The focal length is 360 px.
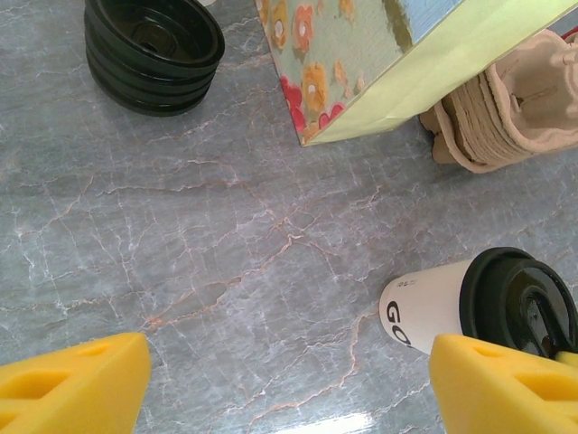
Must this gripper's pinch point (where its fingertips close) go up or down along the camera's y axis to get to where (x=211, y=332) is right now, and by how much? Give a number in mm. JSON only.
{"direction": "down", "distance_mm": 51}

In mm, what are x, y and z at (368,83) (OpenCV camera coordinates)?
(53, -86, 226)

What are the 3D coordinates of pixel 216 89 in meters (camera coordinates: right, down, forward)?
(-0.059, -0.111, 0.304)

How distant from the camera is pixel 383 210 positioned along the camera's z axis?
1.122 feet

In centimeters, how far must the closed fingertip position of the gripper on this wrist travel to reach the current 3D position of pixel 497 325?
14.3

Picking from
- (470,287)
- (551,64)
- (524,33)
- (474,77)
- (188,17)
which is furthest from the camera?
(551,64)

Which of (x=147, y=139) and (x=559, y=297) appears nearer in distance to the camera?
(x=559, y=297)

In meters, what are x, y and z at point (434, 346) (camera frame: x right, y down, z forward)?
(0.039, 0.033, 0.092)

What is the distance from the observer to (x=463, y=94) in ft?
0.995

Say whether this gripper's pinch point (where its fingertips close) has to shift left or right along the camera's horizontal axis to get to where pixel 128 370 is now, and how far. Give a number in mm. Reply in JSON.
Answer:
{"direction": "left", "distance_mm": 38}

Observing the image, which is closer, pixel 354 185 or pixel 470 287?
pixel 470 287

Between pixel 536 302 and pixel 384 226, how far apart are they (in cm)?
15.0

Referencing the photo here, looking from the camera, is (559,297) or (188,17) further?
(188,17)

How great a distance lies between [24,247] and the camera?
0.233 metres

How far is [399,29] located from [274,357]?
0.240 m

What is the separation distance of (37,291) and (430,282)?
0.881ft

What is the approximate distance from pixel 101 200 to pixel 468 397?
25.3cm

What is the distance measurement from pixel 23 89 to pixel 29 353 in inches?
7.11

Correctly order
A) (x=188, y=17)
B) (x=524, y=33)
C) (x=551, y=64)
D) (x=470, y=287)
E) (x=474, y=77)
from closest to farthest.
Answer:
(x=470, y=287) < (x=524, y=33) < (x=188, y=17) < (x=474, y=77) < (x=551, y=64)

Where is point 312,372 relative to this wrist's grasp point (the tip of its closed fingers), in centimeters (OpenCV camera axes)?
(2.2, 9.0, 19.2)

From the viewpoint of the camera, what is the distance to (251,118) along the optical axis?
311 mm

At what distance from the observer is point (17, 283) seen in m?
0.228

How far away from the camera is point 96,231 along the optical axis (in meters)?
0.250

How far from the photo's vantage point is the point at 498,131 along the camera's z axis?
0.286 metres

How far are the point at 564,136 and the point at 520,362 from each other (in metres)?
0.308

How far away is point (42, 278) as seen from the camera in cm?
23.3

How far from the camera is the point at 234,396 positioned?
26.2 centimetres
